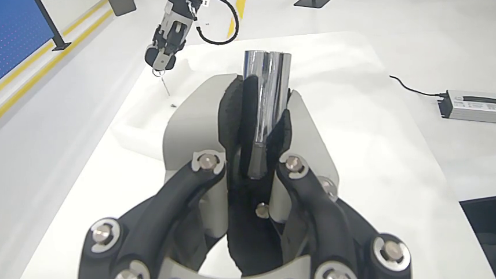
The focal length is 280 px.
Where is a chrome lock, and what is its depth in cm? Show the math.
Pixel: (263, 100)
Opposite edges: (262, 177), (268, 51)
Size in pixels = sqrt((268 - 262)^2 + (177 - 51)^2) = 126 px
Actual size ≈ 5.2 cm
Depth = focal length * actual size / size in pixels = 280 * 5.2 / 126 = 11.6 cm
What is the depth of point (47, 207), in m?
1.201
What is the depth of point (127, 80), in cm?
198.2
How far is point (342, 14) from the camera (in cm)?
232.2
